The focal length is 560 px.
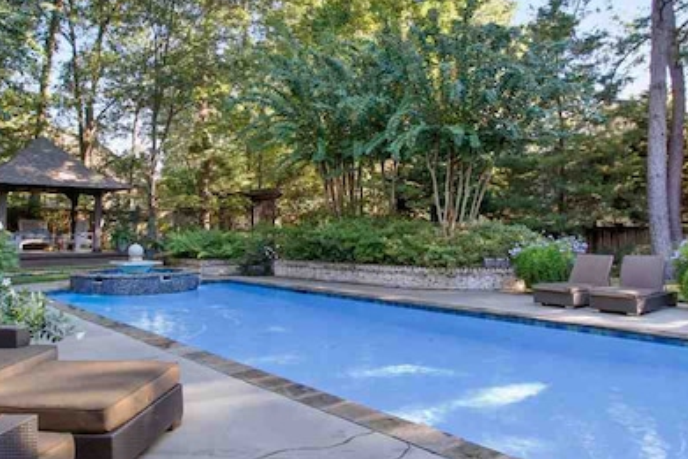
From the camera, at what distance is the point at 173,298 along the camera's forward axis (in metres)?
12.2

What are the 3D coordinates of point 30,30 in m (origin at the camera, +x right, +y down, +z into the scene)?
(-8.80, -5.60, 15.43)

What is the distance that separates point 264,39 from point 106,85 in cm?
648

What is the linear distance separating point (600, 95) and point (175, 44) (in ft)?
47.4

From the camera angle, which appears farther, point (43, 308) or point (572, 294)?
point (572, 294)

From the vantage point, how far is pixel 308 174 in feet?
69.4

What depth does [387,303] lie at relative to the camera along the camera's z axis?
33.7 feet

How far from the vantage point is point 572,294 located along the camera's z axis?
8758 mm

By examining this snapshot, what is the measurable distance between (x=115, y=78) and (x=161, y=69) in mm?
2508

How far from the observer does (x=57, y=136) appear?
23.8m

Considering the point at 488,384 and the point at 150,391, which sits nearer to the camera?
the point at 150,391

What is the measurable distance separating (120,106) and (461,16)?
51.2ft

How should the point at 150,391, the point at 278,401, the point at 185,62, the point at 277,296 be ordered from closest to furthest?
the point at 150,391, the point at 278,401, the point at 277,296, the point at 185,62

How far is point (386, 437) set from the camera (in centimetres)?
360

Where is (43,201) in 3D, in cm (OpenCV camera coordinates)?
(-1333, -127, 2469)

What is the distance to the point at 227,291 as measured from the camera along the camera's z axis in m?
13.4

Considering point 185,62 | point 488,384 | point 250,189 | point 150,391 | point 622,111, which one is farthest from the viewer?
point 250,189

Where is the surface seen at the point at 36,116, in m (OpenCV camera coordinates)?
(-11.80, -4.33, 21.19)

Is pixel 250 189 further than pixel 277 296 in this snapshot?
Yes

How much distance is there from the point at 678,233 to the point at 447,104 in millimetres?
6805

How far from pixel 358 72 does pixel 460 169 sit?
3.31 meters

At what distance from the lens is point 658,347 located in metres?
6.89

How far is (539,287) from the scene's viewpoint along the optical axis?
9066 millimetres
